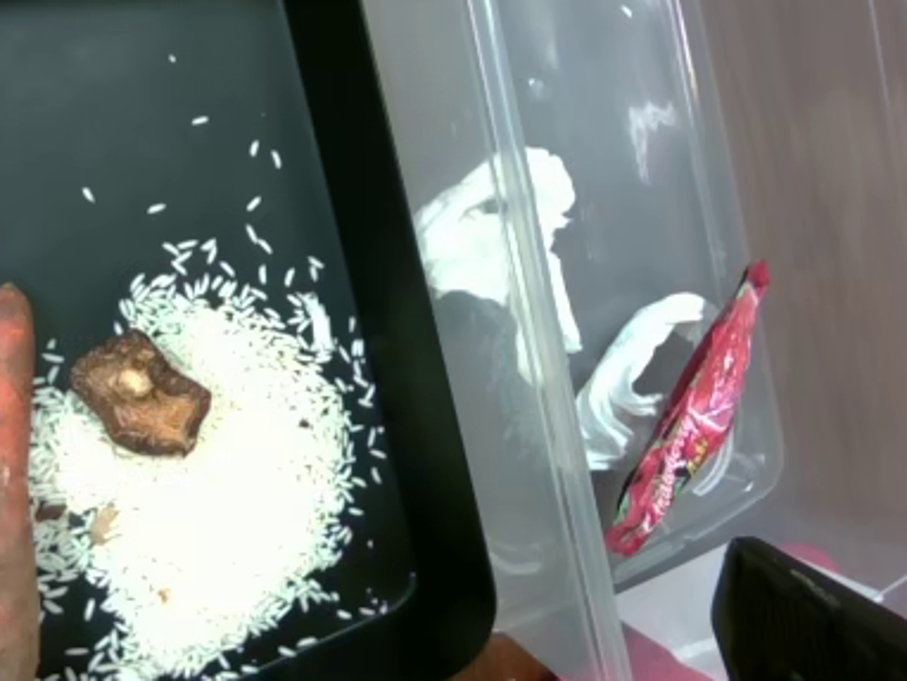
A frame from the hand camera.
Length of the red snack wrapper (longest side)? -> It comes to about 13 cm.
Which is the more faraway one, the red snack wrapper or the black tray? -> Looks like the red snack wrapper.
